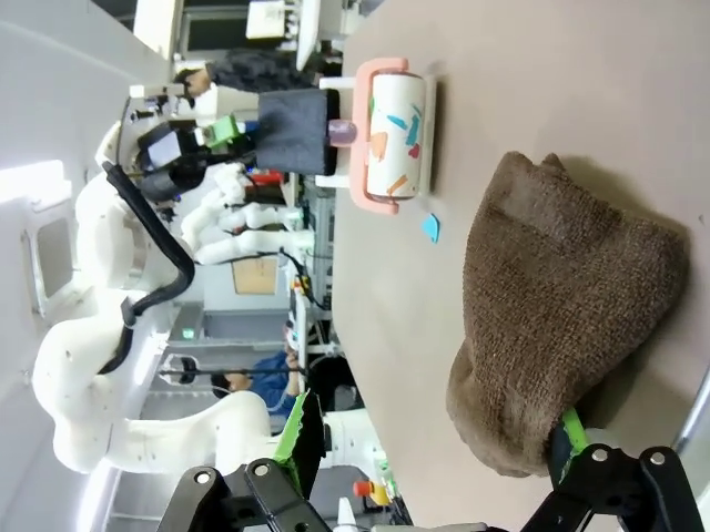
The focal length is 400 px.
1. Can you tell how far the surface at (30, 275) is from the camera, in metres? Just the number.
2.014
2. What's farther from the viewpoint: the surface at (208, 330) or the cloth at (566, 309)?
surface at (208, 330)
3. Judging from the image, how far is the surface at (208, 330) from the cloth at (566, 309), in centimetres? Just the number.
569.4
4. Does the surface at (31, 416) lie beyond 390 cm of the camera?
No
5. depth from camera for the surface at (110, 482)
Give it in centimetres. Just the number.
277.5
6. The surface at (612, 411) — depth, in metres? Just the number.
0.147
